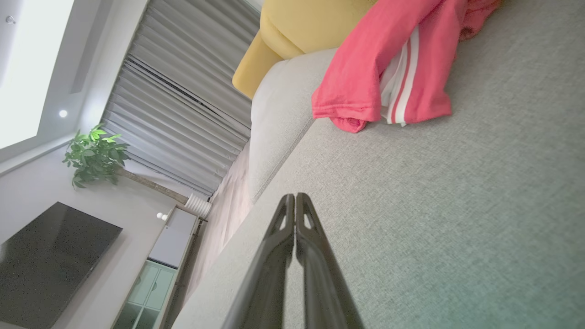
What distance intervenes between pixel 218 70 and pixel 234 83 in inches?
35.39

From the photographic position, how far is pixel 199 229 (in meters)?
3.317

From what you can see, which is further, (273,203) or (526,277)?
(273,203)

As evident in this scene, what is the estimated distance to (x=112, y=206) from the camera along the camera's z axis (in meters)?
2.764

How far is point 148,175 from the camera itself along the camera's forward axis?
11.910 ft

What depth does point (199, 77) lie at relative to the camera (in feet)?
10.751

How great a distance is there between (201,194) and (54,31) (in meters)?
2.761

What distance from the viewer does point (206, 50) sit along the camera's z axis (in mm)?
3129

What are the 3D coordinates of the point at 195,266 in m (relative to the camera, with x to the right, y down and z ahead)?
(-1.074, 0.924, 2.470)

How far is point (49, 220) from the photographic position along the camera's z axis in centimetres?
209.5

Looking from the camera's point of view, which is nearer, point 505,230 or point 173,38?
point 505,230

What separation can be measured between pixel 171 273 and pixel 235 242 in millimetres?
2248

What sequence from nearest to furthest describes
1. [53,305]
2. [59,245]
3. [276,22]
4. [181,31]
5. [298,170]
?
[298,170] < [276,22] < [53,305] < [59,245] < [181,31]

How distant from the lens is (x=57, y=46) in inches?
86.91

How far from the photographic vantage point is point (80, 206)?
2.485m

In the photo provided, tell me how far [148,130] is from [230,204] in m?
2.163

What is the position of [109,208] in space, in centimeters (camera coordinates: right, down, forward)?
(-225.4, 31.5, 272.1)
